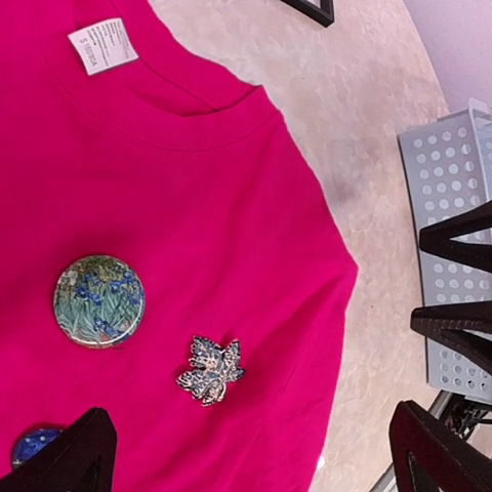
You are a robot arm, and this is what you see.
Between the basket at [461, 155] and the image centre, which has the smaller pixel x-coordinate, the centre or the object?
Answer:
the centre
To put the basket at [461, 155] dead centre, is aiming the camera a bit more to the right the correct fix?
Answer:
yes
